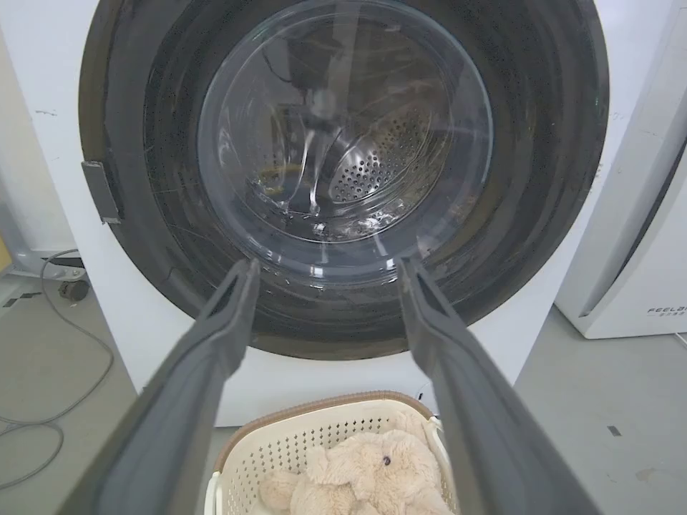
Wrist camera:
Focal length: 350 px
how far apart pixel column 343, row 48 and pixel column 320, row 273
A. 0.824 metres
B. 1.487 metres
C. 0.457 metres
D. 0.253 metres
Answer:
D
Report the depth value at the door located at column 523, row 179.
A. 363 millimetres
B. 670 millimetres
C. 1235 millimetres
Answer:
A
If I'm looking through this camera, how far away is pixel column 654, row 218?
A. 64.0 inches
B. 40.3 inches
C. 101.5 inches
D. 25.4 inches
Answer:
D
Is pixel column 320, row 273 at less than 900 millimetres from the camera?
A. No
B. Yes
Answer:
B
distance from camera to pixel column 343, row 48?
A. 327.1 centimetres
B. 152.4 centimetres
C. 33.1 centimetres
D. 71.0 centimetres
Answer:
C
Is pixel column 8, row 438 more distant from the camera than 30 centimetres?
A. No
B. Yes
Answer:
B
